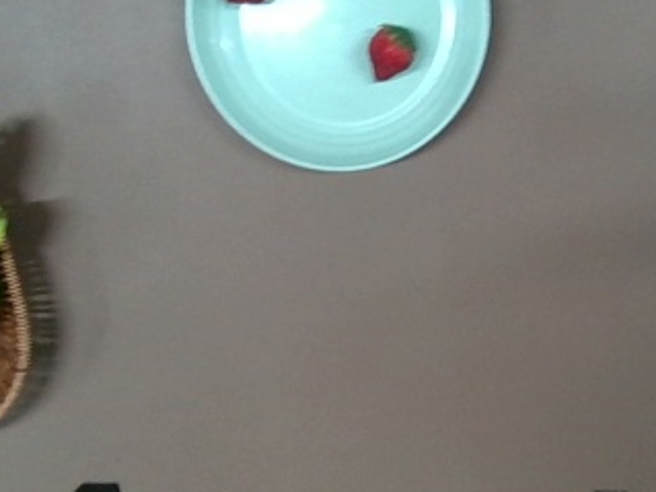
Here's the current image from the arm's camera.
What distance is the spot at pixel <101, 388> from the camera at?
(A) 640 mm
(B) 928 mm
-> (A)
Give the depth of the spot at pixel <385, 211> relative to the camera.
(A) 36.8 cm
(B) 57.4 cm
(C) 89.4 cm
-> (B)
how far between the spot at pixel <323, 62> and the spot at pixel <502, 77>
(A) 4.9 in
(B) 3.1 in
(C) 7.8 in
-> (A)
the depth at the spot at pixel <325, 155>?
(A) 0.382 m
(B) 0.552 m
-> (B)
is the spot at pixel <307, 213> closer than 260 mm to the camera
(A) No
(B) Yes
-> (A)
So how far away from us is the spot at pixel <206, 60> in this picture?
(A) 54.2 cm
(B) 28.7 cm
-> (A)
